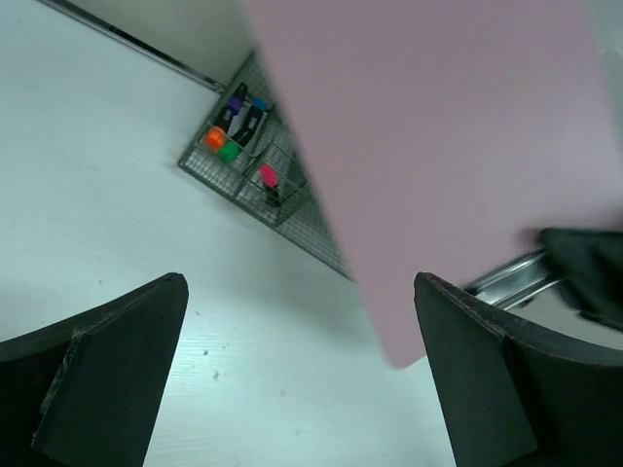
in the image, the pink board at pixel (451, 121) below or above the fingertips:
above
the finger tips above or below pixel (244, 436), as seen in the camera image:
above
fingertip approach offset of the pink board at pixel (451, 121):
13.3 cm
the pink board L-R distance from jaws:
right by 9.5 cm
